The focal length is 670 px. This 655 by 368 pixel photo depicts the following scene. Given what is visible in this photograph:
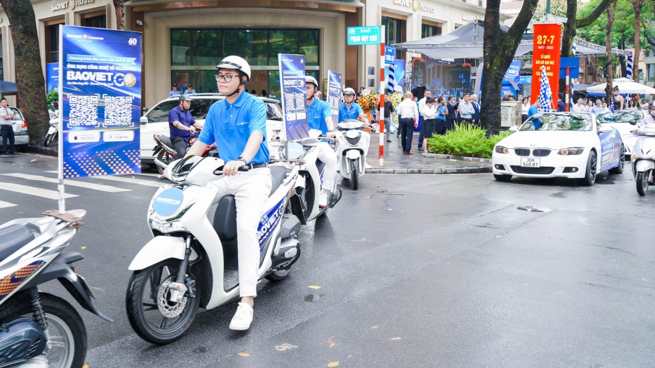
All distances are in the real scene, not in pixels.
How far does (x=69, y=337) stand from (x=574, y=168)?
427 inches

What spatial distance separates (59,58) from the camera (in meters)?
6.77

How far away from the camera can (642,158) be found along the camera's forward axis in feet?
37.0

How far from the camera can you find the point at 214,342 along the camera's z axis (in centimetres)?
450

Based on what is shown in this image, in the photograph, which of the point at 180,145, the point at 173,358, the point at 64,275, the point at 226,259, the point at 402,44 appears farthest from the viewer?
the point at 402,44

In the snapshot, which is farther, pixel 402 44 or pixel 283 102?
pixel 402 44

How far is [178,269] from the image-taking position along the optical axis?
441 cm

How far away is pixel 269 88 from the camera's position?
32.1m

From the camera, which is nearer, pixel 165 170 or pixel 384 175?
pixel 165 170

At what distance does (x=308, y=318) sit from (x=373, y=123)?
23.0m

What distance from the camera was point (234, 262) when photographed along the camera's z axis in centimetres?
509

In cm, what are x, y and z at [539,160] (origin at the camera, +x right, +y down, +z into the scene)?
(402, -45, 1269)

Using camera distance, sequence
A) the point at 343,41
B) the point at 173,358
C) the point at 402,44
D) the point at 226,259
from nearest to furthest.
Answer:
the point at 173,358, the point at 226,259, the point at 402,44, the point at 343,41

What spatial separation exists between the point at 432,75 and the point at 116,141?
102 ft

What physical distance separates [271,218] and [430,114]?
15.1 m

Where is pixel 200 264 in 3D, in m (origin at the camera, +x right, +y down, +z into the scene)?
(-0.88, 0.56, 4.62)

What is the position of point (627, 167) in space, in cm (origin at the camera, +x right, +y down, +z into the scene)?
(766, -43, 1708)

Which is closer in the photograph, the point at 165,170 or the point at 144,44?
the point at 165,170

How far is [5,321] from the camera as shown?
3.34 m

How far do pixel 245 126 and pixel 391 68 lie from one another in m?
23.2

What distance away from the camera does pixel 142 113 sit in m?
26.2

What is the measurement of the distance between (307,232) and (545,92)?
43.2 feet

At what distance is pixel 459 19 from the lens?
39.6 m
